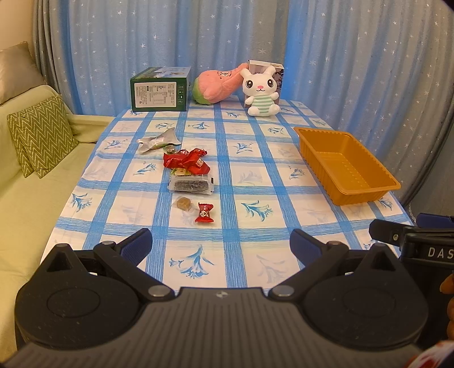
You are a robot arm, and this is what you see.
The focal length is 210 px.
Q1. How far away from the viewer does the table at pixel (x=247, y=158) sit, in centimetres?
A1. Somewhere near 52.0 centimetres.

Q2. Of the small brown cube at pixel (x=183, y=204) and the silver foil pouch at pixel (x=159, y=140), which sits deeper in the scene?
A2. My answer is the silver foil pouch.

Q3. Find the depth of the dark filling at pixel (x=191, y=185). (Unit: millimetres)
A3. 400 millimetres or so.

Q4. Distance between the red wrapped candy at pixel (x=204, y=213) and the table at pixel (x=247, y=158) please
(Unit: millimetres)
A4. Estimated: 219 millimetres.

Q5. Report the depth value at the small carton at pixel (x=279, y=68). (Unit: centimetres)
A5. The small carton at pixel (x=279, y=68) sits about 68.7 centimetres away.

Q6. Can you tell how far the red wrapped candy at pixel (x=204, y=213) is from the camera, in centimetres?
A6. Approximately 35.2 centimetres.

